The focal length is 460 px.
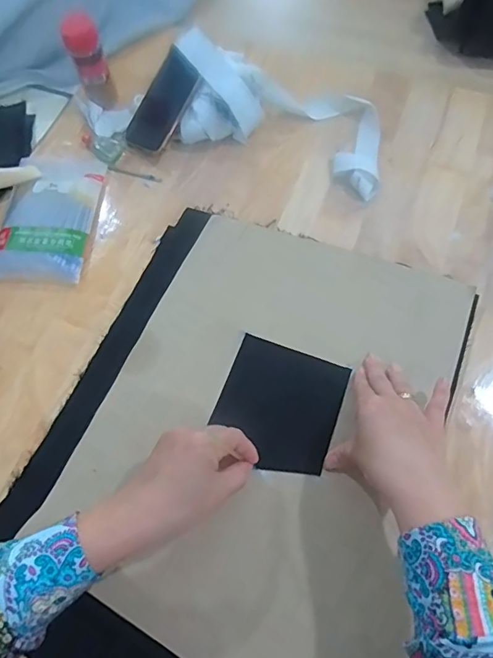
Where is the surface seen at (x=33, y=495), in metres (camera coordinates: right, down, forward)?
(-0.202, 0.157, 0.441)

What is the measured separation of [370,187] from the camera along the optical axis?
21.72 inches

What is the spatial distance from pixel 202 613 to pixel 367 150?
1.744 ft

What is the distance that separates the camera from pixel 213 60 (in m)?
0.58

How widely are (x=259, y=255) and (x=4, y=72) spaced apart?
1.534 feet

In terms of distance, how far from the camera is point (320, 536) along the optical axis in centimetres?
41.3

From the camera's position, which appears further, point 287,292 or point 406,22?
point 406,22

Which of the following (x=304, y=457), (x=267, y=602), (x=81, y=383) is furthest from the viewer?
(x=81, y=383)

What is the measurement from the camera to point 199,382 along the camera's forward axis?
0.47 metres

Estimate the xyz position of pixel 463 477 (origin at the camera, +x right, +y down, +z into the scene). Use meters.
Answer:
(0.204, 0.139, 0.436)

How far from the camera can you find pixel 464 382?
18.43 inches

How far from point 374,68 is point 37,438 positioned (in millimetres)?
642

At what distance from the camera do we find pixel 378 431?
365 mm

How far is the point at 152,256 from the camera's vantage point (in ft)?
1.79

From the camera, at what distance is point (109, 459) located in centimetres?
44.6

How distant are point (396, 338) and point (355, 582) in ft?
0.76

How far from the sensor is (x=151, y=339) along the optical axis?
19.45 inches

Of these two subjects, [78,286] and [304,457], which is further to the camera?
[78,286]

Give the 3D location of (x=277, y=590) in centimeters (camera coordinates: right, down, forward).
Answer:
(2.7, 22.3, 39.8)

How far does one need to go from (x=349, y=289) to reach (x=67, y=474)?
0.34 metres

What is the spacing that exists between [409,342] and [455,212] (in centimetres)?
18.6

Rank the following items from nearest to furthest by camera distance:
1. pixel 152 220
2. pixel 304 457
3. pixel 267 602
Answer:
pixel 267 602, pixel 304 457, pixel 152 220

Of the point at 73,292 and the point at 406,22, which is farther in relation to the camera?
the point at 406,22
